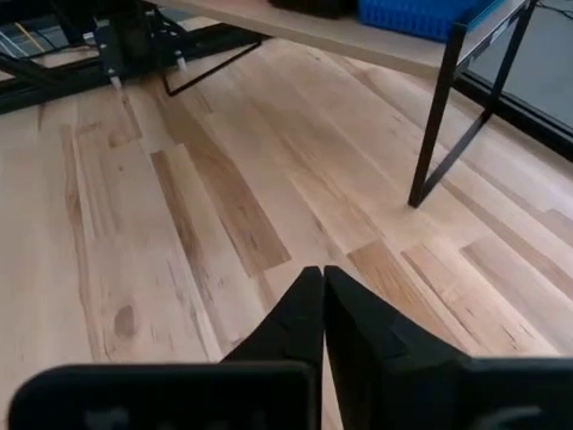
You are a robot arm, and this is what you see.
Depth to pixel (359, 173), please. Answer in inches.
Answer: The estimated depth of pixel (359, 173) from the camera is 16.9in.
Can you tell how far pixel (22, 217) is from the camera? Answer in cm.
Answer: The camera sees pixel (22, 217) at a depth of 42.4cm.
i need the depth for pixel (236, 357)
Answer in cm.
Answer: Looking through the camera, pixel (236, 357) is about 6.1cm away.
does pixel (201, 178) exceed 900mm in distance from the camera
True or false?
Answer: false
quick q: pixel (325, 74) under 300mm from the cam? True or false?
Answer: false
